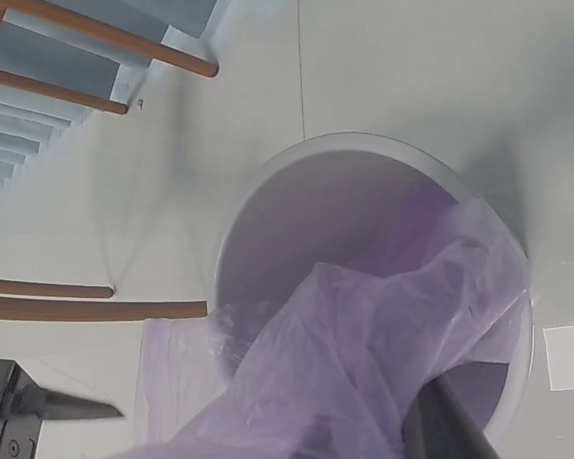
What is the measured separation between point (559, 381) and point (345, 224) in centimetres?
28.6

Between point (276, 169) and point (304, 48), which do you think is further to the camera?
point (304, 48)

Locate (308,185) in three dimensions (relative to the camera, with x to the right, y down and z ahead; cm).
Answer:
(1.5, -3.2, 29.2)

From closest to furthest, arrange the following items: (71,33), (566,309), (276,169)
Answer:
(276,169) → (566,309) → (71,33)

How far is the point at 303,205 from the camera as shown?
12.32 inches

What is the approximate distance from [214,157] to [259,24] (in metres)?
0.25

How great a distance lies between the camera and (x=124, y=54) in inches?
29.67

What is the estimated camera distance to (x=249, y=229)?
305 millimetres

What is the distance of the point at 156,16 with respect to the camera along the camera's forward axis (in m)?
0.62

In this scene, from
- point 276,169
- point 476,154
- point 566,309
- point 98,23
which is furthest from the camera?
point 98,23

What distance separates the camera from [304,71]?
56.8 centimetres

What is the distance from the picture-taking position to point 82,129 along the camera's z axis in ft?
3.67

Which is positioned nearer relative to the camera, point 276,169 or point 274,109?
point 276,169

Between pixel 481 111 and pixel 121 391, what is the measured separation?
0.98m

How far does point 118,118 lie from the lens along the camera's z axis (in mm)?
956

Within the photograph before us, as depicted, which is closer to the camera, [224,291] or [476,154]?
[224,291]

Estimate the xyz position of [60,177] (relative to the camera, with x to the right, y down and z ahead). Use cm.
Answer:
(-74.0, -14.2, 121.7)

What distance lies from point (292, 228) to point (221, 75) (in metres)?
0.48

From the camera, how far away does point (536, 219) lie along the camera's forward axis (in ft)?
1.16

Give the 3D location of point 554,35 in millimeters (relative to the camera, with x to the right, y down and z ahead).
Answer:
(294, -217, 327)

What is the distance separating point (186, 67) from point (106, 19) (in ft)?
0.65

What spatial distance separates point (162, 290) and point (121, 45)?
454mm

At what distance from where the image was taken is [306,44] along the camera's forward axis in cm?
56.8
